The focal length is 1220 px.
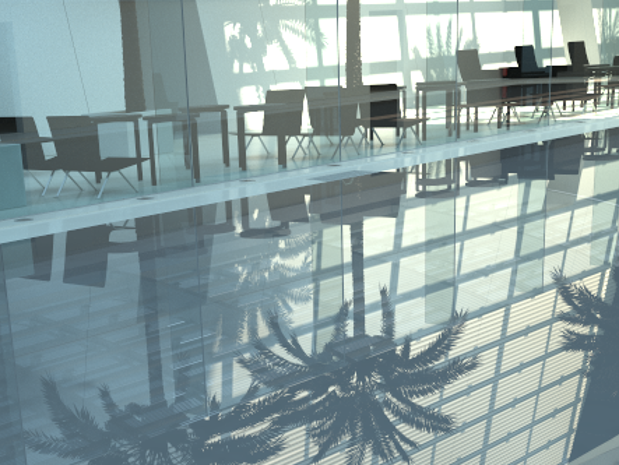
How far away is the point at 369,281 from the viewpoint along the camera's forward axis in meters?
8.34

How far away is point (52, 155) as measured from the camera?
1267cm

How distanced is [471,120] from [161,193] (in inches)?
262

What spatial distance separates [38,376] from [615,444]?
291 centimetres

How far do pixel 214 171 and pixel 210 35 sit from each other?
147cm

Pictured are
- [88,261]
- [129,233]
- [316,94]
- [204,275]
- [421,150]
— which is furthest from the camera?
[421,150]

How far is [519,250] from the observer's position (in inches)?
366

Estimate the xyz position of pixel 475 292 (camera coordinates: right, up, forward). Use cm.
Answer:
(104, -38, 781)

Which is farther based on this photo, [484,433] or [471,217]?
[471,217]

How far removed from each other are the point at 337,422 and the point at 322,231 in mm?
5676

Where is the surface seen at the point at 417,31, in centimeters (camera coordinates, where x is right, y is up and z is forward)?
(143, 264, 1776)

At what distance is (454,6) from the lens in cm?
1847

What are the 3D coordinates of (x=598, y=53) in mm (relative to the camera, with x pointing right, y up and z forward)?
(4842, 2885, 22170)

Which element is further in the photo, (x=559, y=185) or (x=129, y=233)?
(x=559, y=185)

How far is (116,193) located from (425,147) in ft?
19.9

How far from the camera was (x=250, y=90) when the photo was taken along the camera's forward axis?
15068 mm

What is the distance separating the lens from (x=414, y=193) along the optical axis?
1315 cm

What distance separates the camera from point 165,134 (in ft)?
45.8

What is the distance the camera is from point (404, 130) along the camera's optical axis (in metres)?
17.7

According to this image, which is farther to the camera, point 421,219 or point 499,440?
point 421,219

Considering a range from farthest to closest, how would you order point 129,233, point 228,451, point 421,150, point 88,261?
point 421,150, point 129,233, point 88,261, point 228,451

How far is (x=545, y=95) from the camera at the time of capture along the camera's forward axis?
68.3ft

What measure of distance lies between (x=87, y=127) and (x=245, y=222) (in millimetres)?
2487
